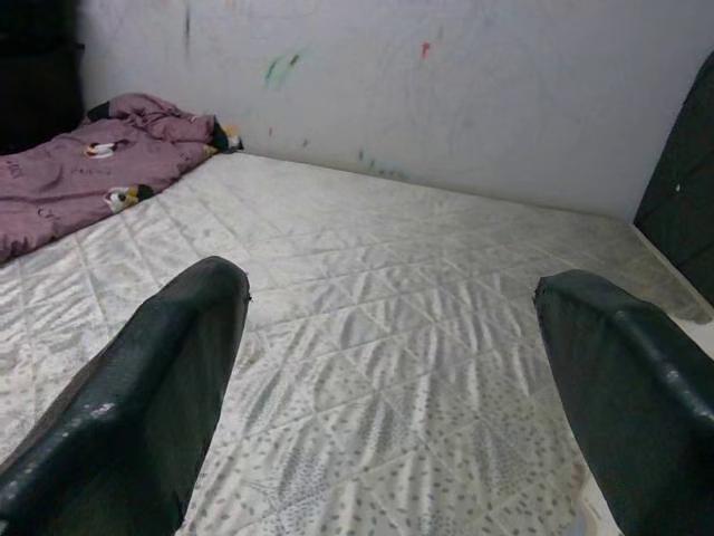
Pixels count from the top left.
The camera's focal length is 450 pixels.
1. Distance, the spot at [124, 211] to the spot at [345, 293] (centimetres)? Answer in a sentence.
The Euclidean distance from the spot at [124, 211] to the spot at [345, 293] measures 55.4 centimetres.
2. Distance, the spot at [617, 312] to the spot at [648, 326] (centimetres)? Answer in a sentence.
The Euclidean distance from the spot at [617, 312] to the spot at [648, 326] measures 0.5 centimetres.
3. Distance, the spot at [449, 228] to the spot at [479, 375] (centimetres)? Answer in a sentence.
The Euclidean distance from the spot at [449, 228] to the spot at [479, 375] measures 53.1 centimetres.
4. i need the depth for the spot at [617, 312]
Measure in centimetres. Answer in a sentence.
Judging by eye, the spot at [617, 312] is 7.5 centimetres from the camera.
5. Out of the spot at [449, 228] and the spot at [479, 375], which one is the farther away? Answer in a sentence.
Looking at the spot at [449, 228] and the spot at [479, 375], the one further back is the spot at [449, 228].
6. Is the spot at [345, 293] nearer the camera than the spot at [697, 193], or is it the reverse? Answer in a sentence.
Comparing the spot at [345, 293] with the spot at [697, 193], the nearer to the camera is the spot at [345, 293].
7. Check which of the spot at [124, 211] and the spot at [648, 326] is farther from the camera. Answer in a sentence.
Out of the spot at [124, 211] and the spot at [648, 326], the one further from the camera is the spot at [124, 211].
